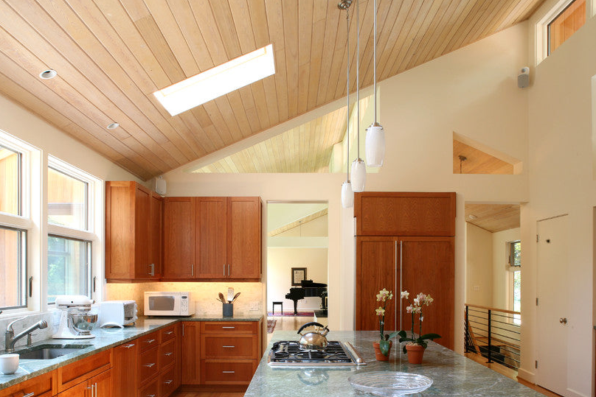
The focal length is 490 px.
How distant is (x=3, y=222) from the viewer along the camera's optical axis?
3287mm

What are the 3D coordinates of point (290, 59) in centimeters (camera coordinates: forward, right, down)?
(427, -6, -119)

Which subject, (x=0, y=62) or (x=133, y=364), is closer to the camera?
(x=0, y=62)

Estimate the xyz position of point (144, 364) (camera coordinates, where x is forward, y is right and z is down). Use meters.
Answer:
(4.17, -1.31, 1.42)

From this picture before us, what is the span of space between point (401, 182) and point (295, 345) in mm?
3088

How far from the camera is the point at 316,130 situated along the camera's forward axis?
6514mm

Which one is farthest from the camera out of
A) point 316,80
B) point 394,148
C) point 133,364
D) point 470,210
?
point 470,210

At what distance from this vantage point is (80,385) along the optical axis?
3051 mm

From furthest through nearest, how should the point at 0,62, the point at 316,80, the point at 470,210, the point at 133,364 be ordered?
1. the point at 470,210
2. the point at 316,80
3. the point at 133,364
4. the point at 0,62

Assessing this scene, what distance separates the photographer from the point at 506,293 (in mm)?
9822

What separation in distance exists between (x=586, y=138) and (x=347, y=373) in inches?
149

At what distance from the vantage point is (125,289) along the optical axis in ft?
17.5

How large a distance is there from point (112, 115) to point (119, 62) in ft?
2.65

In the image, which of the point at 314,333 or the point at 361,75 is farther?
the point at 361,75

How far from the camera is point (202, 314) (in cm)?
593

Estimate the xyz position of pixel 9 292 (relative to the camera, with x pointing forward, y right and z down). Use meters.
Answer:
(3.43, -2.01, 0.66)

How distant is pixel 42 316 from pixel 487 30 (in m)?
5.45

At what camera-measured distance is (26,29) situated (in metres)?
2.59

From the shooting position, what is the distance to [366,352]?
10.6 ft

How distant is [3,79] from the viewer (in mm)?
3003

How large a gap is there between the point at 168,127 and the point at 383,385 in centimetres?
324

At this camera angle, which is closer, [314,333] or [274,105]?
[314,333]

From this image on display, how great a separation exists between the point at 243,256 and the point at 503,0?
3831 millimetres
